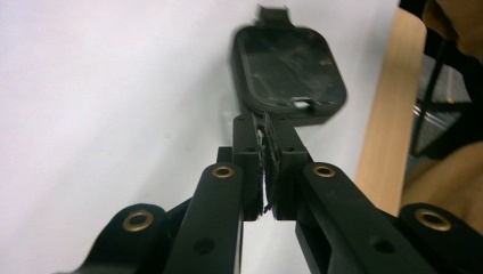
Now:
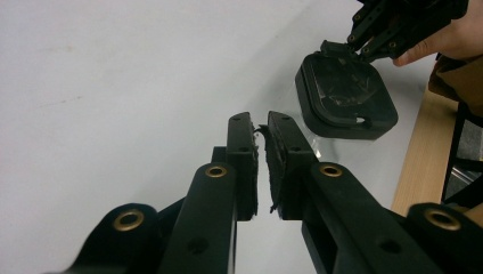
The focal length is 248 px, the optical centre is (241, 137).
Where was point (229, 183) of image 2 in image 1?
on the gripper
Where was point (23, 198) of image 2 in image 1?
out of view
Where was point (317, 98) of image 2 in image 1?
[249, 85]
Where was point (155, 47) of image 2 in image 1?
[67, 37]
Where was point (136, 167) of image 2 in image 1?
[57, 191]
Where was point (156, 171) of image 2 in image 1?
[84, 192]
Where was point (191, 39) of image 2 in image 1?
[113, 20]
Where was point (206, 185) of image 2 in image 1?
on the gripper
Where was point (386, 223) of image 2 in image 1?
on the gripper
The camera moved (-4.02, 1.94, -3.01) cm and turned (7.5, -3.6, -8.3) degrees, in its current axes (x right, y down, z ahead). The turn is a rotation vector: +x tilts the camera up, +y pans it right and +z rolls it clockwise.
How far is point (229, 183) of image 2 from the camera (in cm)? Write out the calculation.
Match in image 1: it moves with the camera, so can't triangulate
Depth ≈ 6.1 cm
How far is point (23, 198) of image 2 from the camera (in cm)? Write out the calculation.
Match in image 1: out of view, so can't triangulate
Depth ≈ 18.8 cm
